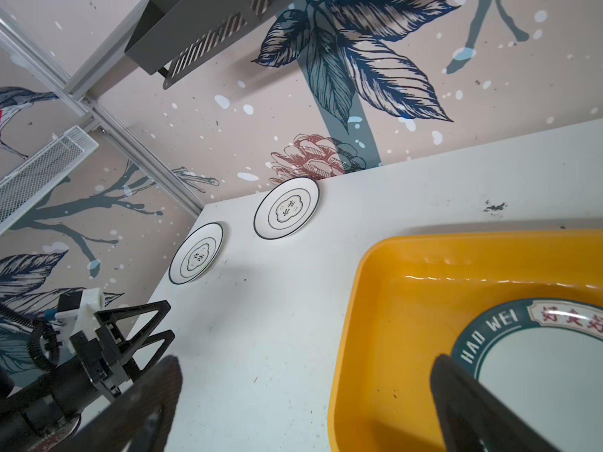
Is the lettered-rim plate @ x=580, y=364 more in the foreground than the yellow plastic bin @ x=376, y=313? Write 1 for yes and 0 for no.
1
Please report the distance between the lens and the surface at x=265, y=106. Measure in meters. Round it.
0.54 meters
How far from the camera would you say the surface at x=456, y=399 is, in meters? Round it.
0.08 meters
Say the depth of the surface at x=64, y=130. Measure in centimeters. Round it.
62 centimeters
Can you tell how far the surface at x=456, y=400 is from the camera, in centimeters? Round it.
8 centimeters
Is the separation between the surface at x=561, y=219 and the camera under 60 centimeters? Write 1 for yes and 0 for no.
1
